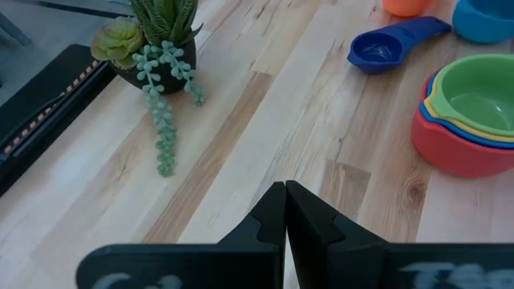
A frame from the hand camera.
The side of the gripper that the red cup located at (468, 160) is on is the right.
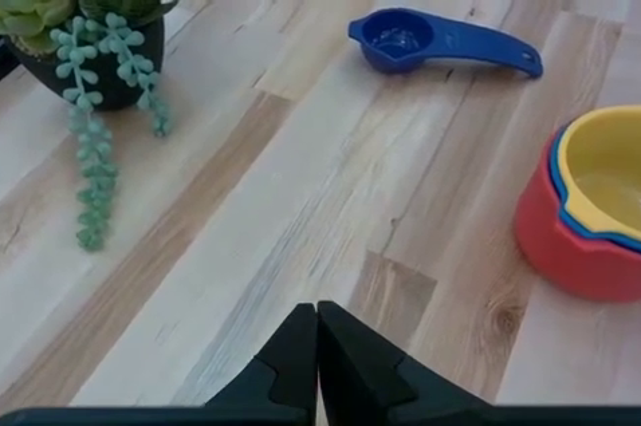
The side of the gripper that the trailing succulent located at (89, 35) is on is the left.
